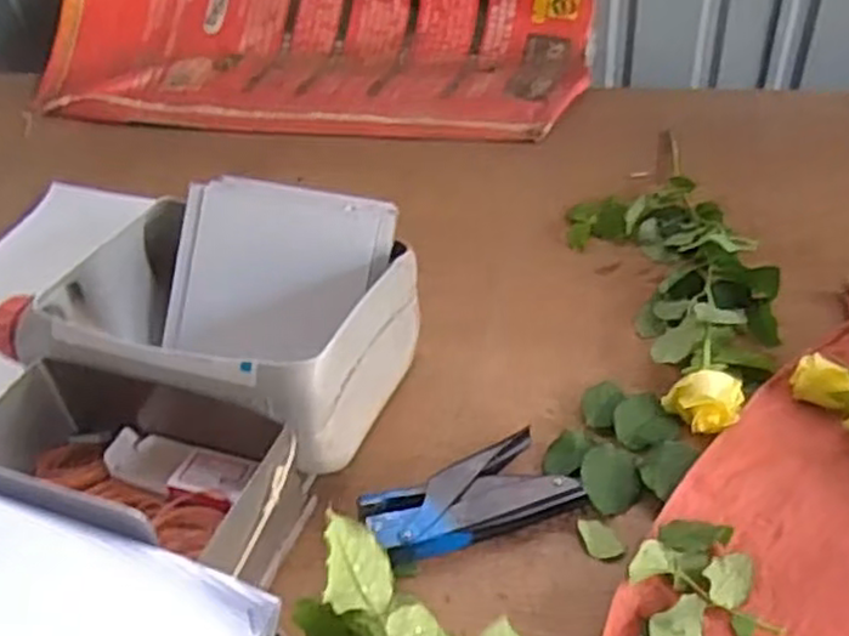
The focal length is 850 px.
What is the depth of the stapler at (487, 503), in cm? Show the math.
Opposite edges: (389, 556), (575, 477)
True size ≈ 14.3 cm
Size in pixels = √((575 − 389)² + (556 − 477)²) = 202 px
Depth = focal length × true size / size in pixels = 850 × 14.3 / 202 = 60.2 cm
